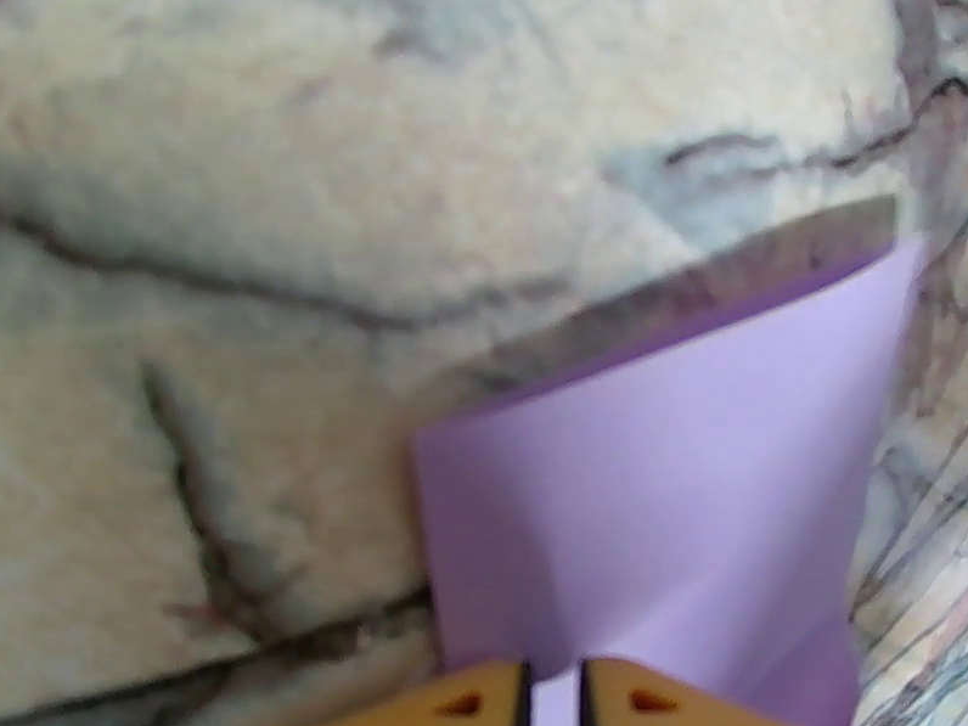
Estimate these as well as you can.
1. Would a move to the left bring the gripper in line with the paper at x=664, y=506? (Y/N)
N
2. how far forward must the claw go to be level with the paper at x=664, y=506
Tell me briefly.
The paper at x=664, y=506 is 0.7 in ahead.
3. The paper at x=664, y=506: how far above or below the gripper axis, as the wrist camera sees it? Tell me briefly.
I'd say 0.3 in up.
